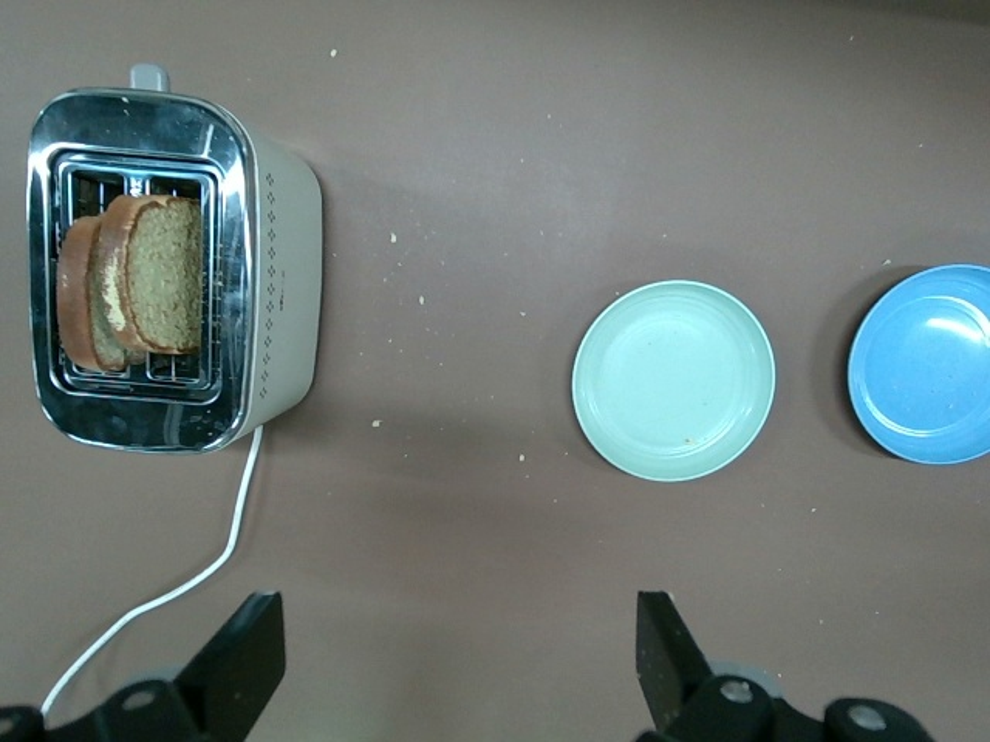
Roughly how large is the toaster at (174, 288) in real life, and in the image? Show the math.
Real span ≈ 24.3 cm
Endpoints: (174, 95), (174, 452)
Span in the image = 452 - 95 = 357 px
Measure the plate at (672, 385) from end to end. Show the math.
Real span ≈ 19.7 cm
Endpoints: (573, 381), (774, 381)
Span in the image = 774 - 573 = 201 px
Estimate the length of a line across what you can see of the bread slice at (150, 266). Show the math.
Real span ≈ 10.0 cm
Endpoints: (150, 195), (150, 351)
Span in the image = 351 - 195 = 156 px
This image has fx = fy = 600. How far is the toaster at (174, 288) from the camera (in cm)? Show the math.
Distance = focal length · real span / span in the image = 600 · 24.3 / 357 = 40.8 cm
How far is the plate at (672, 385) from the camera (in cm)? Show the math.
Distance = focal length · real span / span in the image = 600 · 19.7 / 201 = 58.8 cm
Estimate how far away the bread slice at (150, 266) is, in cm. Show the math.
Distance = focal length · real span / span in the image = 600 · 10.0 / 156 = 38.5 cm
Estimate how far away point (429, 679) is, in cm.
65.5
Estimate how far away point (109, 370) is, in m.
0.409
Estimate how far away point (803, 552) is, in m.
0.635
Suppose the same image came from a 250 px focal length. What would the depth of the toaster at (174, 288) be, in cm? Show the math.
Distance = focal length · real span / span in the image = 250 · 24.3 / 357 = 17.0 cm
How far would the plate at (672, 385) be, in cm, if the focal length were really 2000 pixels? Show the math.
Distance = focal length · real span / span in the image = 2000 · 19.7 / 201 = 196.0 cm
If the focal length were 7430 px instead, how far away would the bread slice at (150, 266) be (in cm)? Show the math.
Distance = focal length · real span / span in the image = 7430 · 10.0 / 156 = 476.3 cm
